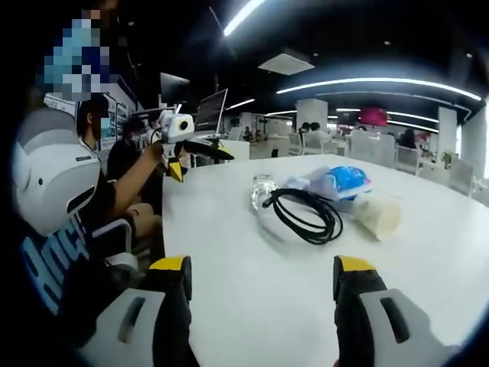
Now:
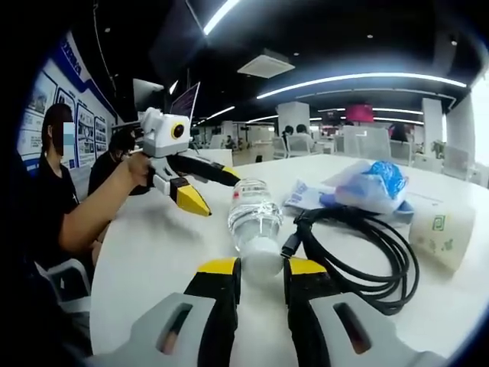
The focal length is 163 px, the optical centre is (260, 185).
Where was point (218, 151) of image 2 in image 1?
[237, 143]
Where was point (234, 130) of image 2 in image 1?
[252, 122]
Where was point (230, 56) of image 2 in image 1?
[251, 53]
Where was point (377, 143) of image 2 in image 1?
[382, 148]
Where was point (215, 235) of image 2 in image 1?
[237, 202]
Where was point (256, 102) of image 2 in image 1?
[275, 96]
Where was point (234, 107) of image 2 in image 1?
[253, 100]
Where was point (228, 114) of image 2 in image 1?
[247, 106]
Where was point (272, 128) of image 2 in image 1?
[290, 123]
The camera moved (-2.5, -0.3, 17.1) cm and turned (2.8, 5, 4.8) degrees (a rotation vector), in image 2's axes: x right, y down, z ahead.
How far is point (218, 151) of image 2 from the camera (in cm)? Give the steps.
Match in image 1: (237, 143)
Lens distortion: small
Corrected for the turn = (237, 143) rotated by (-2.8, -5, -4.8) degrees = (219, 153)
Disparity in y = 153 - 151 = 2 px, too small to triangulate
Depth ~ 202.3 cm
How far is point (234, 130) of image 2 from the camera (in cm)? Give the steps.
Match in image 1: (252, 122)
Lens distortion: small
Corrected for the turn = (252, 122) rotated by (-2.8, -5, -4.8) degrees = (233, 132)
Disparity in y = 132 - 130 = 2 px, too small to triangulate
Depth ~ 523.2 cm
